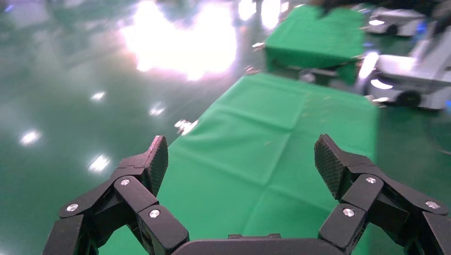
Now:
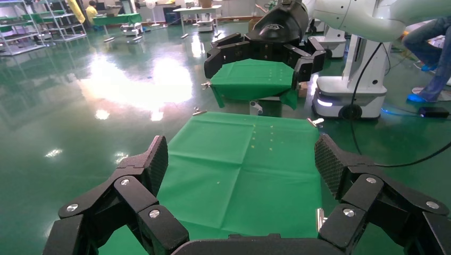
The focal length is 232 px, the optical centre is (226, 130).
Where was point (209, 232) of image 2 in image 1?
[255, 188]
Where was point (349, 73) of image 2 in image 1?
[418, 54]
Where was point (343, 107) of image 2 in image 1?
[403, 92]
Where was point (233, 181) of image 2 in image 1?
[281, 145]
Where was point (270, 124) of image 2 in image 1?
[324, 96]
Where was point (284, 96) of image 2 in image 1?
[340, 70]
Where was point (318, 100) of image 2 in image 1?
[373, 80]
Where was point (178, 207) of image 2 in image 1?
[226, 160]
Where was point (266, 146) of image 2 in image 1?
[318, 117]
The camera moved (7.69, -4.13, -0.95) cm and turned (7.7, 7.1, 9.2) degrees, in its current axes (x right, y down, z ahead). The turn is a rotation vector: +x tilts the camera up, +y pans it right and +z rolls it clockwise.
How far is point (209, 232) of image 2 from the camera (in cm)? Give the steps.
Same point in image 1: (255, 188)
Lens distortion: small
Corrected for the turn = (255, 188) rotated by (-7.7, -7.1, -9.2) degrees = (239, 218)
Parallax in x = 239 - 209 = 30 px
Pixels from centre = 239 - 226 = 13 px
Depth = (focal length * move right - pixels from centre * move ahead) / parallax = (232 * 7.69 - 13 * (-0.95)) / 30 = (1784.08 - (-12.35)) / 30 = 1796.43 / 30 = 59.9 cm
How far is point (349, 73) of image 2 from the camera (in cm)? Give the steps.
Same point in image 1: (418, 54)
Lens distortion: small
Corrected for the turn = (418, 54) rotated by (-7.7, -7.1, -9.2) degrees = (358, 68)
Parallax in x = 358 - 349 = 9 px, too small to triangulate
Depth by eye ~ 190.5 cm
